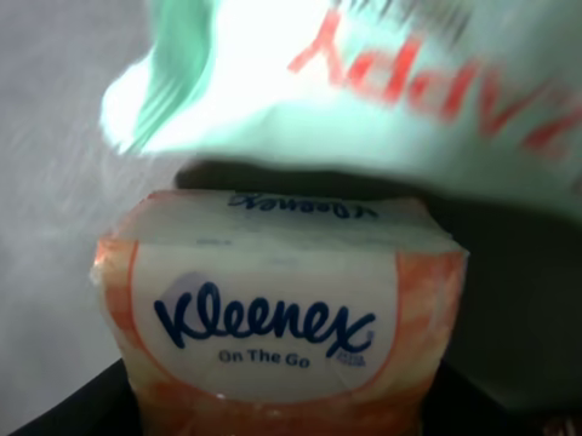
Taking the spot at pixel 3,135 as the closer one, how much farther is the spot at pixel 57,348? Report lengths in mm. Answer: 23
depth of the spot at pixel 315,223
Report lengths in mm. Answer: 62
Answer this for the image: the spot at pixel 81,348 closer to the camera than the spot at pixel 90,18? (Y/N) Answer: N
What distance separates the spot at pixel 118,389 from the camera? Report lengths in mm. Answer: 66
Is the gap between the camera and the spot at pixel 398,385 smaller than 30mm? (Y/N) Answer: N
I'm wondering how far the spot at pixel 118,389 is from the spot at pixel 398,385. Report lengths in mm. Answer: 47
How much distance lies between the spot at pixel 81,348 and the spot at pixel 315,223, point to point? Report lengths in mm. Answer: 75
